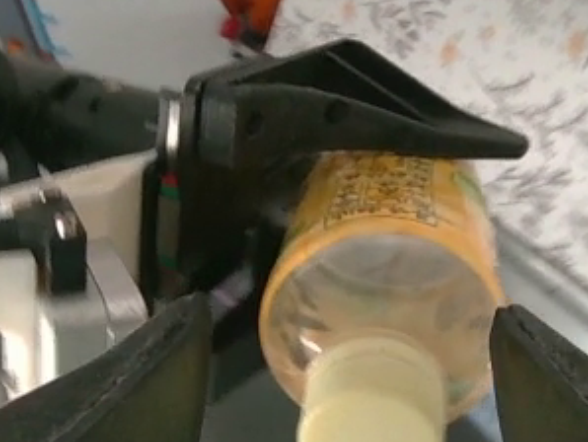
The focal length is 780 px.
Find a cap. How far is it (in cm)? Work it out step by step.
Location: (375, 397)
Edges: (300, 422), (444, 422)
Size in pixels = 444 - 300 = 144 px
Physical size ≈ 2.9 cm
Distance = focal length × physical size / size in pixels = 780 × 2.9 / 144 = 15.7 cm
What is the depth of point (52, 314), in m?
0.173
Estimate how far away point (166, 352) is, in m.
0.113
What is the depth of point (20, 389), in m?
0.189
